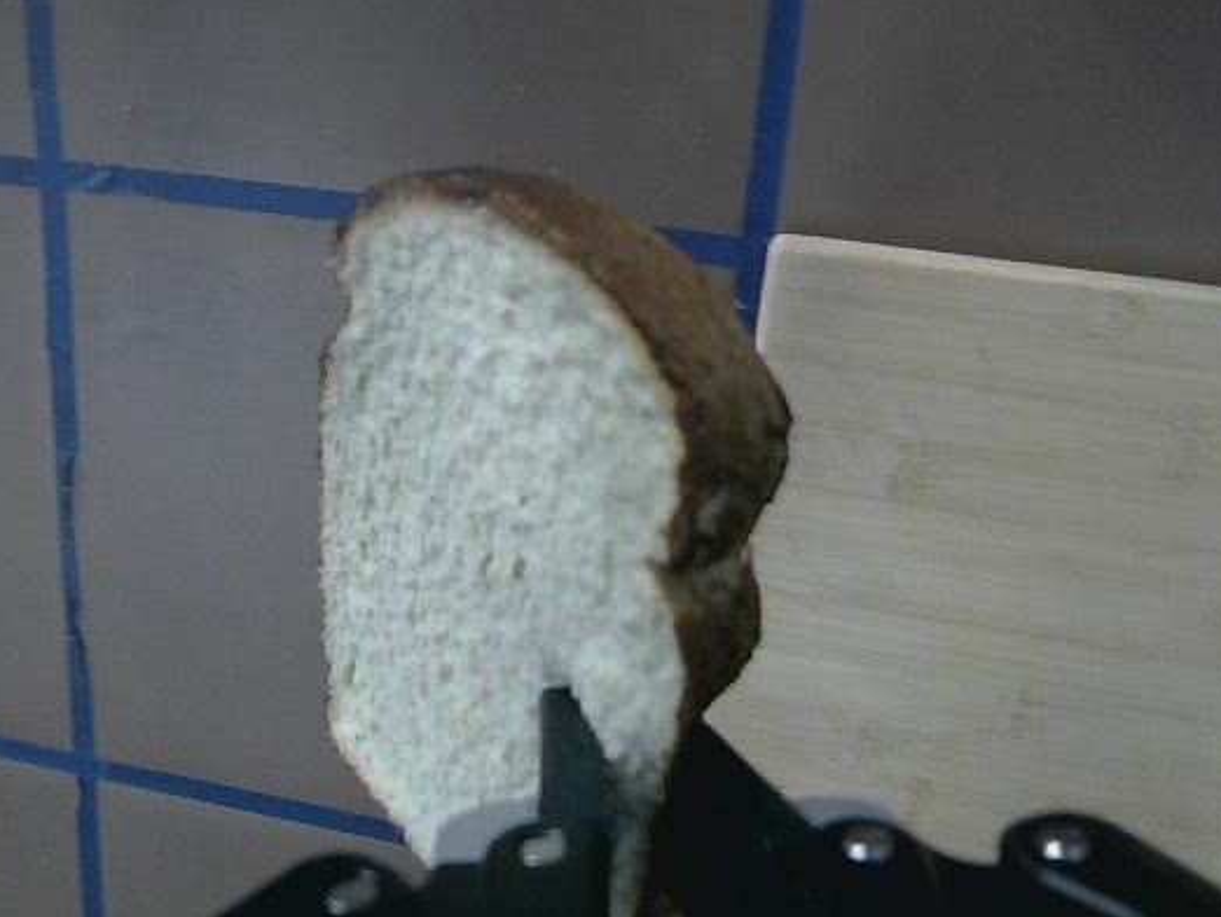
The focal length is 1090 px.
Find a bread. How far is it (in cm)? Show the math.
Location: (494, 506)
Endpoints: (515, 802), (578, 192)
Apparent span = √((578 − 515)² + (802 − 192)²) = 613 px
Actual span ≈ 8.7 cm
Depth = focal length × actual span / apparent span = 1090 × 8.7 / 613 = 15.5 cm
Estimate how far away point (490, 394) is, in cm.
14.5
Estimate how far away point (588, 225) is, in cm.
13.7
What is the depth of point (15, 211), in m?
0.375
